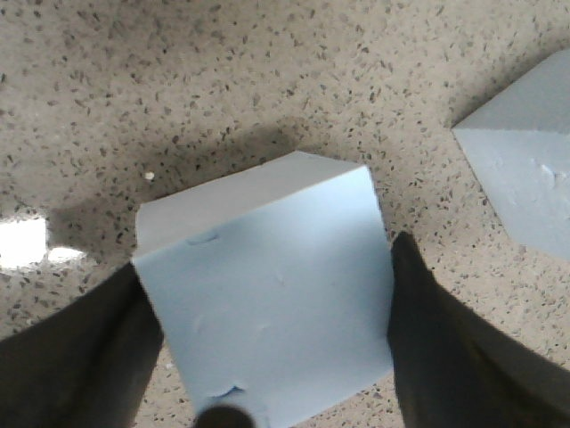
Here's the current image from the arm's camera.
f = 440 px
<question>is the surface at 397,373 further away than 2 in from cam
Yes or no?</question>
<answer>Yes</answer>
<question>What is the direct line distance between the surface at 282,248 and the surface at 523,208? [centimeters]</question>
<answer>It's about 11.6 cm.</answer>
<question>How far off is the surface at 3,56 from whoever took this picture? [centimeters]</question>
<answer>13.7 cm, roughly.</answer>
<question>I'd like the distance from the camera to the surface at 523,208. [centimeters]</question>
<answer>It's 17.0 cm away.</answer>
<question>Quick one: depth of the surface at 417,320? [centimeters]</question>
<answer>The depth is 9.5 cm.</answer>
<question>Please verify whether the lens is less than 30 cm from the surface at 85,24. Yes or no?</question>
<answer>Yes</answer>
